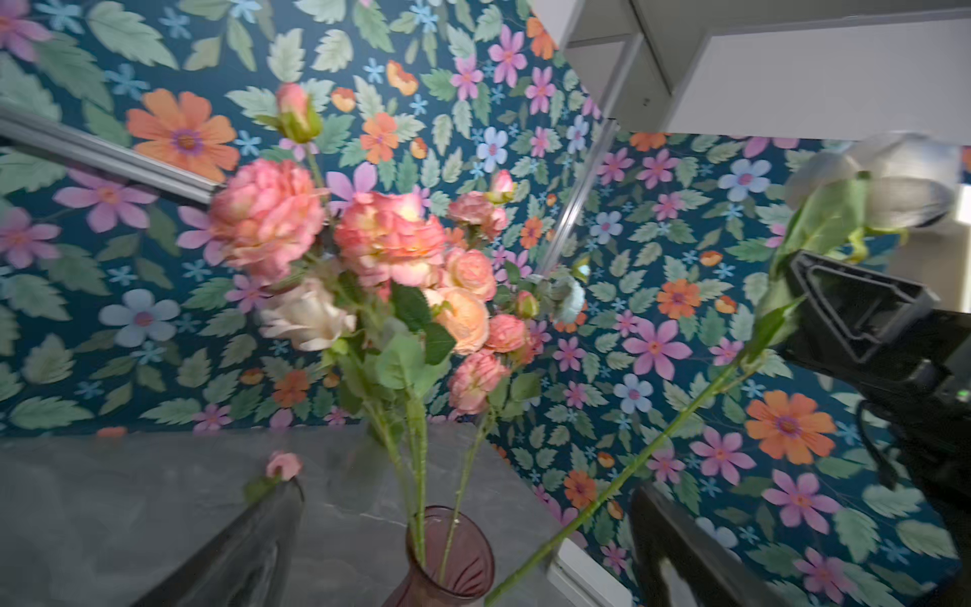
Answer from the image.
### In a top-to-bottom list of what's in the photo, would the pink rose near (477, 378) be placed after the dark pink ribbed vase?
no

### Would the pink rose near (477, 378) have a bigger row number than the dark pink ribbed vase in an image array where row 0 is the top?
no

